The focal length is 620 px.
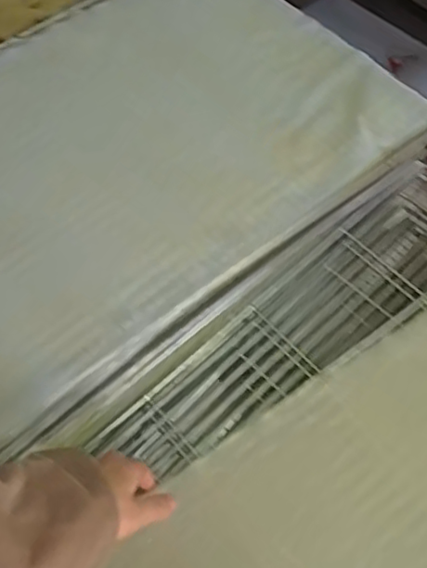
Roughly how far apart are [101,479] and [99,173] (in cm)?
29.1

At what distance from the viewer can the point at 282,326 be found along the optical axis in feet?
2.224

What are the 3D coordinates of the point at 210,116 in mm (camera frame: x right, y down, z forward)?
(-4, -184, 666)

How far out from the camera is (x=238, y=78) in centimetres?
69.5

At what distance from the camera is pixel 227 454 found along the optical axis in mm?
607

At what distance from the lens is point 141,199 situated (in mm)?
609

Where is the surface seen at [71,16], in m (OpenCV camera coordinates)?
(-0.178, -0.338, 0.740)

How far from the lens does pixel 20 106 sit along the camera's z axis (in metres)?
0.649

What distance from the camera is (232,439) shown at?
24.19 inches

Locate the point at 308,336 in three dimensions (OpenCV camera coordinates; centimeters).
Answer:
(9.9, 5.4, 67.7)

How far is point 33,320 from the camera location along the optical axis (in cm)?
54.2

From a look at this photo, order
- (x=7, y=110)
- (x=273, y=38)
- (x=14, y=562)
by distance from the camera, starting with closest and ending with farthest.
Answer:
(x=14, y=562) → (x=7, y=110) → (x=273, y=38)

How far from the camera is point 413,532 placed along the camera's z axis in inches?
22.85

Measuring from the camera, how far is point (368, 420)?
2.032ft

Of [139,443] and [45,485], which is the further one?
[139,443]

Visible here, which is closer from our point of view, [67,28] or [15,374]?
[15,374]

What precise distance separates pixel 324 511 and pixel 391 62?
145.7 cm

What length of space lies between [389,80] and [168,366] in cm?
39.1

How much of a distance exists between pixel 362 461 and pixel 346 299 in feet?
0.571

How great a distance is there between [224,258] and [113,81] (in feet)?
0.845

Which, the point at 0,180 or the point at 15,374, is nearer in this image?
the point at 15,374

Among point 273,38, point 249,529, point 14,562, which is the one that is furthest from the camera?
point 273,38

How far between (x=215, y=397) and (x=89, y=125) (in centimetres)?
31.3
